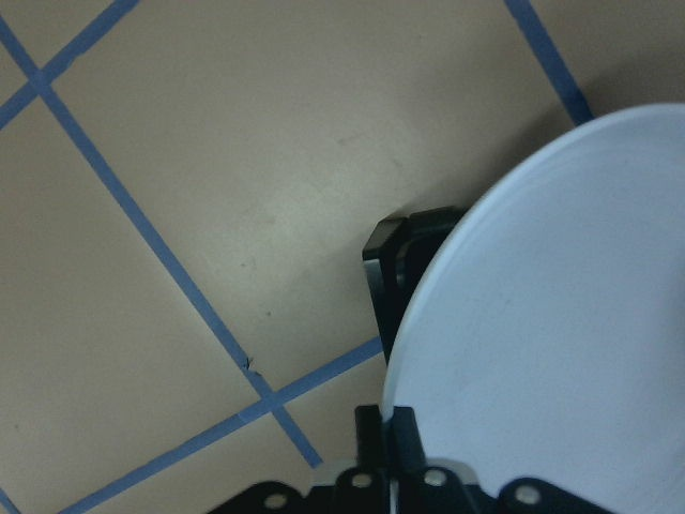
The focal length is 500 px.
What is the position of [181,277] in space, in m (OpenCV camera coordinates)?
(-0.101, 0.012, 0.306)

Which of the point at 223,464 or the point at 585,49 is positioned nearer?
the point at 585,49

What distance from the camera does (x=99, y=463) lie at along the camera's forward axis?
0.354 m

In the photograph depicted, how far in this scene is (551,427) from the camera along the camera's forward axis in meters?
0.202

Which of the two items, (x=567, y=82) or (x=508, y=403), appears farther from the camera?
(x=567, y=82)

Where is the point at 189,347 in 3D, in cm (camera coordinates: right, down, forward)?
(-10.0, 5.7, 31.8)

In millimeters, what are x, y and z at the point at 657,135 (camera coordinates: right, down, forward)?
(107, -42, 169)

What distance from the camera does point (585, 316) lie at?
196mm

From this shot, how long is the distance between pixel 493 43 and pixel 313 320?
18.0 centimetres

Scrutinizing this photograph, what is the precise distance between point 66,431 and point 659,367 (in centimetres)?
36.8

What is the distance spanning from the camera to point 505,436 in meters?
0.198

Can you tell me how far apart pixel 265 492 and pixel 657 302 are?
0.578 ft

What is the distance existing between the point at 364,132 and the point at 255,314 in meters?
0.127

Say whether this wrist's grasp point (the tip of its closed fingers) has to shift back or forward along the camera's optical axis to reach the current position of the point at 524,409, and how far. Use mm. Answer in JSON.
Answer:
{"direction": "forward", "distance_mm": 37}

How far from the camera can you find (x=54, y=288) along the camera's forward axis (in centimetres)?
32.2

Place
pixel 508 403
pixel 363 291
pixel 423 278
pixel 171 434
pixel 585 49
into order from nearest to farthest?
1. pixel 423 278
2. pixel 508 403
3. pixel 585 49
4. pixel 363 291
5. pixel 171 434

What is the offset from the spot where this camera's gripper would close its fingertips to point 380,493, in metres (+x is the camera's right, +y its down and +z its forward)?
(-0.005, -0.006, -0.052)

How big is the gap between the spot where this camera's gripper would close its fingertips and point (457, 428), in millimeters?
44

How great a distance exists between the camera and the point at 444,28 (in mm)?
248

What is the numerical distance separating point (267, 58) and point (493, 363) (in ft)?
0.631

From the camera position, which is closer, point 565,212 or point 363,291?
point 565,212

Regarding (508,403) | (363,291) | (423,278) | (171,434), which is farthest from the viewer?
(171,434)

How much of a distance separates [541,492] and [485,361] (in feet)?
0.281

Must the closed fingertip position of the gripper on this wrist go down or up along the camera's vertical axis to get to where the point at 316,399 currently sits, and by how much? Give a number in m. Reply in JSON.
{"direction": "down", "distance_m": 0.032}

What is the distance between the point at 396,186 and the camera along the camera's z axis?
272mm

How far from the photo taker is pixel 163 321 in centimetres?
31.6

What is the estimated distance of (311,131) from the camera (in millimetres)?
271
